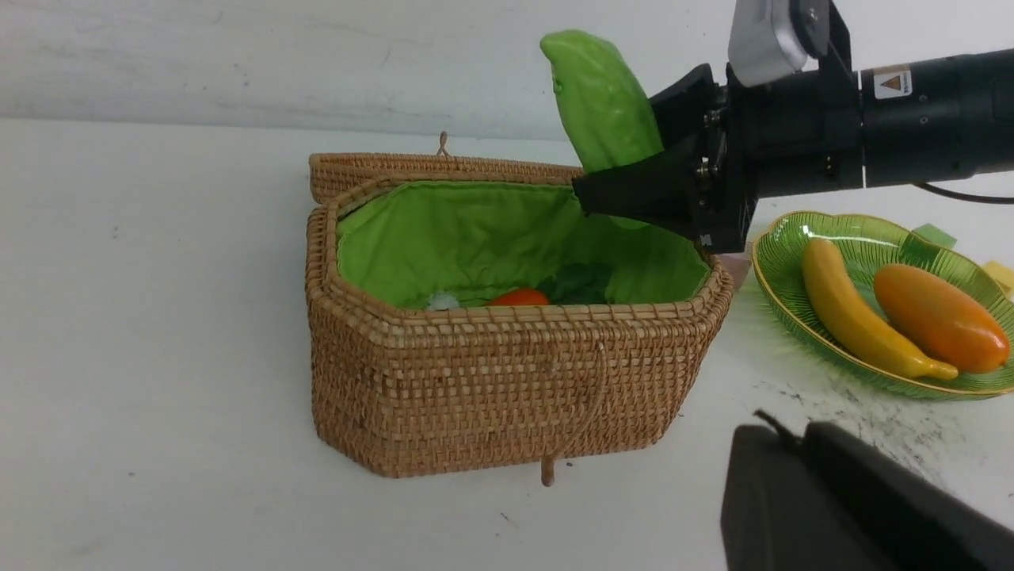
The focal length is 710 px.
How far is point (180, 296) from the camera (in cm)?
54.1
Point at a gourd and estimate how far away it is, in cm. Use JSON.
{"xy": [606, 103], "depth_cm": 37.7}
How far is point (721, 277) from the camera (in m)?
0.444
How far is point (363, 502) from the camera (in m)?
0.432
